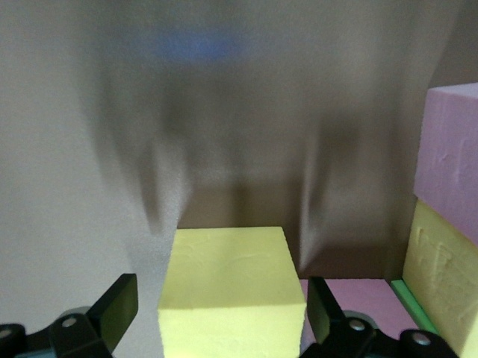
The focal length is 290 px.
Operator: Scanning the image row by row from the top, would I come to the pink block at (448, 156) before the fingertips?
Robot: yes
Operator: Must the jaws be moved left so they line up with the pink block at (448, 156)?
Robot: no
